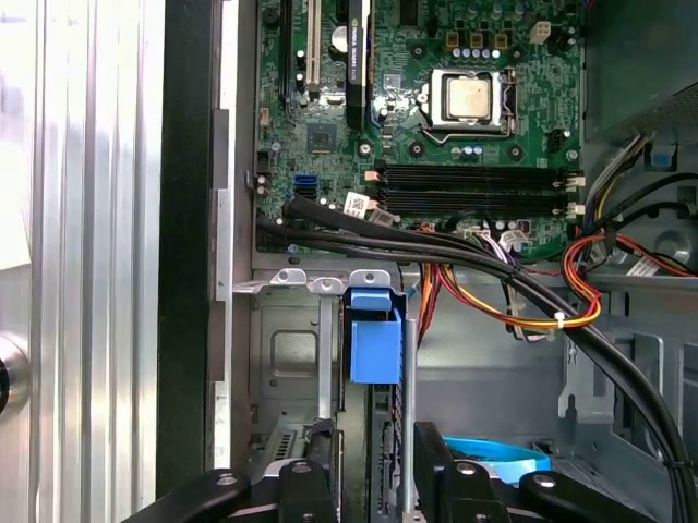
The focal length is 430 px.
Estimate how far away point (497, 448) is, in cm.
22.2
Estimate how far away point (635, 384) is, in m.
0.222
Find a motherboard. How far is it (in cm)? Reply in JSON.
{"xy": [410, 113], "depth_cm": 32.2}
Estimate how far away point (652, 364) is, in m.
0.245
